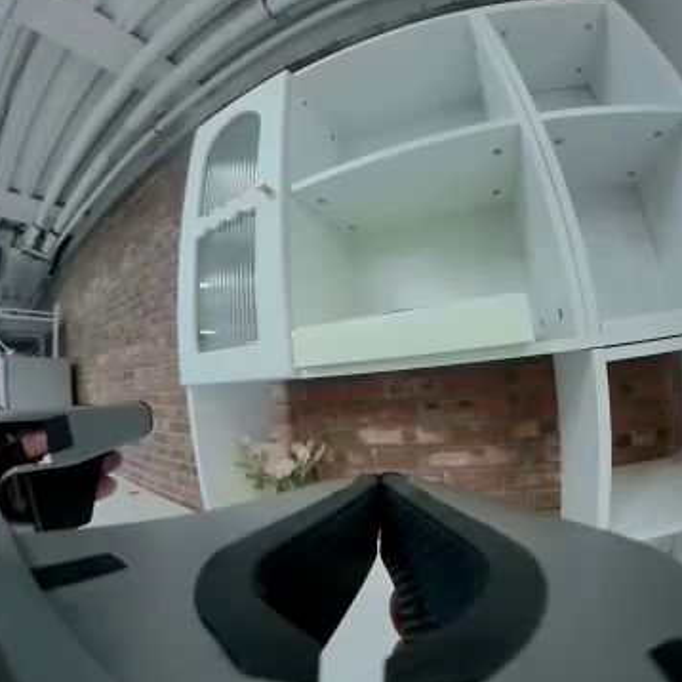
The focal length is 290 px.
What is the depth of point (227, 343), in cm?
47.4
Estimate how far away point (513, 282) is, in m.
0.56
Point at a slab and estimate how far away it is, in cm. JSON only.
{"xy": [412, 334], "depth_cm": 34.5}
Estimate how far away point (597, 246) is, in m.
0.51
